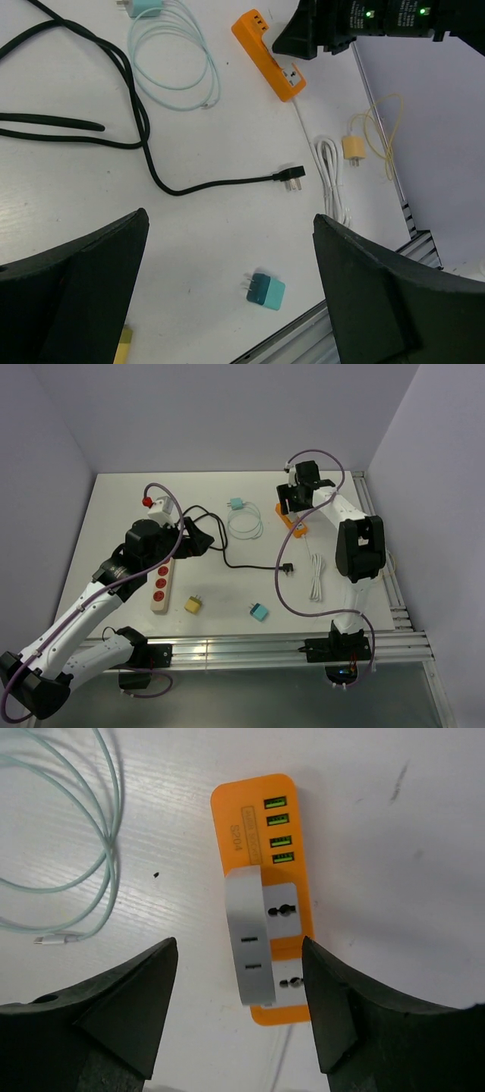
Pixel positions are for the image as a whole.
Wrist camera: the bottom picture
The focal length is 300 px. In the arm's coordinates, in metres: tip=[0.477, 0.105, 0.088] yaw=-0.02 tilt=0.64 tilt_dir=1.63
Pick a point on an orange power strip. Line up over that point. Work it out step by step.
Orange power strip: pixel (261, 827)
Going straight down, the gripper lands at: (238, 945)
Error right in the image ≈ 0.011 m
Error up in the image ≈ 0.058 m
Image right, in the arm's axes = (cos(yaw), sin(yaw)) = (cos(-0.02), sin(-0.02)) = (1.000, -0.020)
Image up, in the arm's axes = (-sin(yaw), cos(yaw)) = (0.020, 1.000)
Move = error right × image right + error up × image up = 0.011 × (1.000, -0.020) + 0.058 × (0.020, 1.000) = (0.012, 0.058) m
New position = tip + move = (0.477, 0.105) + (0.012, 0.058) = (0.489, 0.163) m
Length of the move = √(0.012² + 0.058²) = 0.059 m
Lined up to begin with (within 0.02 m)? 0.059 ≥ 0.02, so no
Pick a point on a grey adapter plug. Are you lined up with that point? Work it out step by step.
Grey adapter plug: pixel (261, 933)
Going straight down, the gripper lands at: (238, 945)
Error right in the image ≈ 0.013 m
Error up in the image ≈ 0.013 m
Image right, in the arm's axes = (cos(yaw), sin(yaw)) = (cos(-0.02), sin(-0.02)) = (1.000, -0.020)
Image up, in the arm's axes = (-sin(yaw), cos(yaw)) = (0.020, 1.000)
Move = error right × image right + error up × image up = 0.013 × (1.000, -0.020) + 0.013 × (0.020, 1.000) = (0.013, 0.013) m
New position = tip + move = (0.477, 0.105) + (0.013, 0.013) = (0.490, 0.118) m
Length of the move = √(0.013² + 0.013²) = 0.018 m
Lined up (within 0.02 m)? 0.018 < 0.02, so yes
